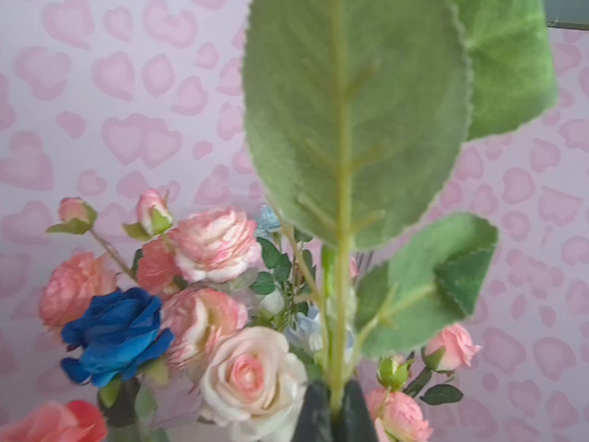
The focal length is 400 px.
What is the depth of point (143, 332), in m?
0.282
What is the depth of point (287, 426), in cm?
29.4
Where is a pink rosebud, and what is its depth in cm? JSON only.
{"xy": [395, 411], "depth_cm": 33.7}
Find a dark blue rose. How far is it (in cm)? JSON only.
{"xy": [118, 332], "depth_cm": 27.9}
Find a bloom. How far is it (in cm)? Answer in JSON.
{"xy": [253, 385], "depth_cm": 29.2}
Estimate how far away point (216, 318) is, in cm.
32.4
